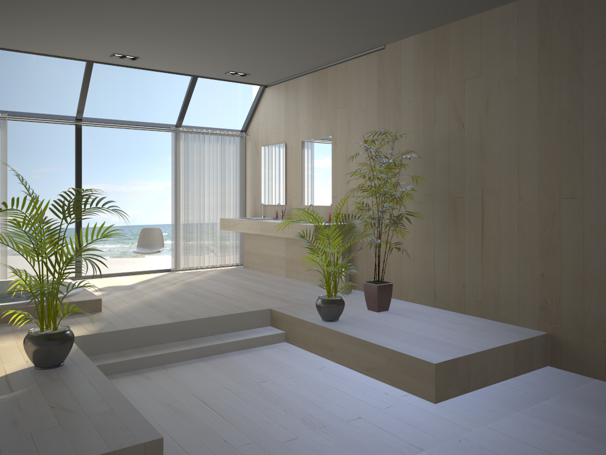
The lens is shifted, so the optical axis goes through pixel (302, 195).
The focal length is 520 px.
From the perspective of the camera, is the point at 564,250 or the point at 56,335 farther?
the point at 564,250

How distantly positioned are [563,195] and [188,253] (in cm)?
523

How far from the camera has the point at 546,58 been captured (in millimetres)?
4229

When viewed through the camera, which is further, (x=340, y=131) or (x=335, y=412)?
(x=340, y=131)

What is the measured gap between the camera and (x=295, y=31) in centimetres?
527

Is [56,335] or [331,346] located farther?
[331,346]

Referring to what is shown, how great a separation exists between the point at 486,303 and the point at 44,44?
526 cm

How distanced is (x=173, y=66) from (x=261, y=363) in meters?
4.06

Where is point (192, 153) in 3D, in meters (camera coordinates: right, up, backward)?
(-1.64, 0.62, -7.73)

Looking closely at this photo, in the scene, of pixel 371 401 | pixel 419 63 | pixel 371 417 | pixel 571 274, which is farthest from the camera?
pixel 419 63

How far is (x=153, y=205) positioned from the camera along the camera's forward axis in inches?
686

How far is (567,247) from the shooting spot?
4.08 metres

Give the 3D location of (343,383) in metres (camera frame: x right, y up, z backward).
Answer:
(0.29, -1.36, -3.81)

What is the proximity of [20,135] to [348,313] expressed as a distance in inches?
560

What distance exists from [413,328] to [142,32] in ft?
12.7

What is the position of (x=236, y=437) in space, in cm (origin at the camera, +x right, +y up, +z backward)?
(-38, -136, -296)

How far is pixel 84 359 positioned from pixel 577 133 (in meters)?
3.94

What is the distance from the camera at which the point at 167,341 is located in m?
4.53

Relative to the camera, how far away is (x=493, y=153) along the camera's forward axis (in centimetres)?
463

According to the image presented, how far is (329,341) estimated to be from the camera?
14.3ft

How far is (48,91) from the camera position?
632 inches

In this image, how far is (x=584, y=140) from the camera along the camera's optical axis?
398 centimetres

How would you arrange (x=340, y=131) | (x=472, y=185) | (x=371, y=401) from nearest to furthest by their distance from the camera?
(x=371, y=401) → (x=472, y=185) → (x=340, y=131)
